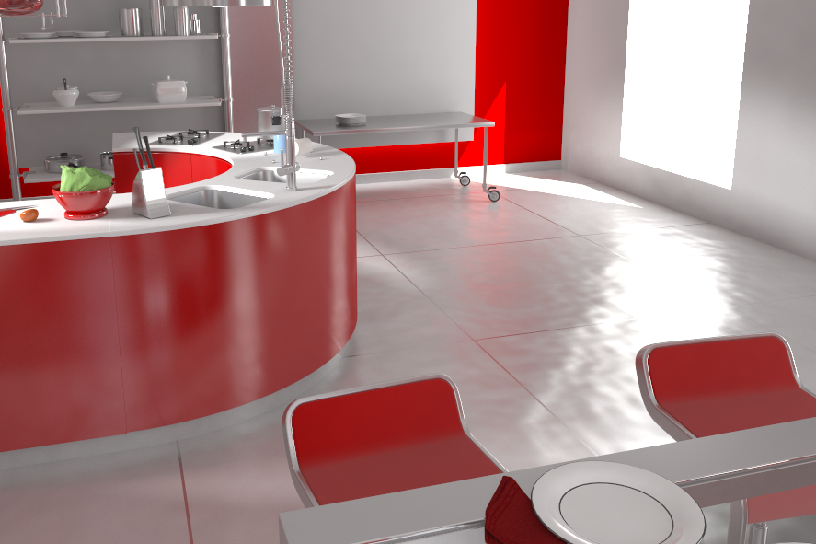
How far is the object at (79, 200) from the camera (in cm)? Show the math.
Edges: (52, 193), (113, 192)
Real size ≈ 23.2 cm
Apparent size = sqrt((113 - 52)^2 + (193 - 192)^2) = 61 px
Focal length ≈ 820 px
Depth = focal length * real size / apparent size = 820 * 23.2 / 61 = 311.9 cm
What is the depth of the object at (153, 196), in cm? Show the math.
Edges: (151, 167), (151, 218)
Real size ≈ 19.3 cm
Apparent size = 218 - 167 = 51 px
Depth = focal length * real size / apparent size = 820 * 19.3 / 51 = 310.3 cm
